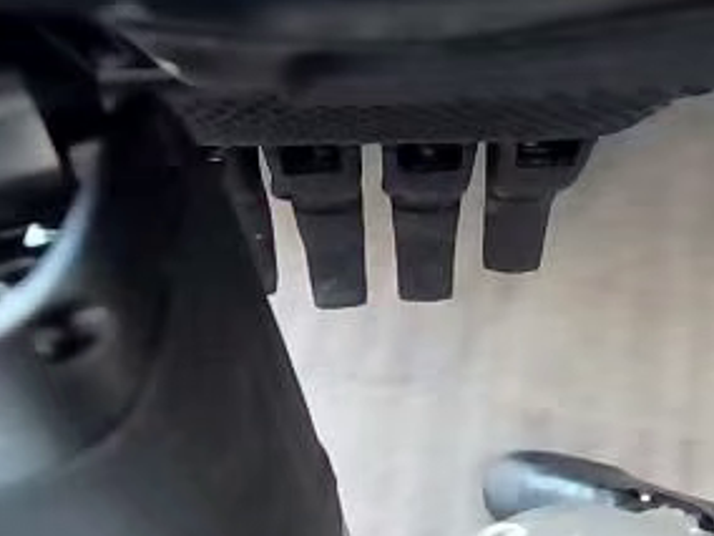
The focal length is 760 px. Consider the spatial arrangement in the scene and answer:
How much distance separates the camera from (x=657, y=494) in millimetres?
503

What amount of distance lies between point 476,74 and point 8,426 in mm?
47

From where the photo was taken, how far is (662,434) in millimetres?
559

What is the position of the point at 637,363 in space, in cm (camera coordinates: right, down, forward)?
(21.7, 7.4, 57.9)

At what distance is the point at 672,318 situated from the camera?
58.8 cm

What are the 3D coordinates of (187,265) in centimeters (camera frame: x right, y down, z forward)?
(-1.5, 0.0, 6.7)

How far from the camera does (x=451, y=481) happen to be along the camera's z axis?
57.0 cm

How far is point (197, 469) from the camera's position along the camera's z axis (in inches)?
2.61

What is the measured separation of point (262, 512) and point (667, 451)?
0.545 m

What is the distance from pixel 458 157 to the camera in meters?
0.128

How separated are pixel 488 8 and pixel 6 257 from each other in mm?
40

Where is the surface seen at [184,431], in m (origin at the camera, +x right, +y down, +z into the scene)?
(-0.014, 0.014, 0.065)

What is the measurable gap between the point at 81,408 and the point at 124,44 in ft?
0.089

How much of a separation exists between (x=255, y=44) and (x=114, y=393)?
2.8cm

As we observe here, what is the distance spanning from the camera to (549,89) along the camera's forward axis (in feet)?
0.232

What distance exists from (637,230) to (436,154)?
0.535m

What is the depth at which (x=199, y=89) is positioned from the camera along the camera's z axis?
0.220 feet

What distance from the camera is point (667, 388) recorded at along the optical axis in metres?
0.569
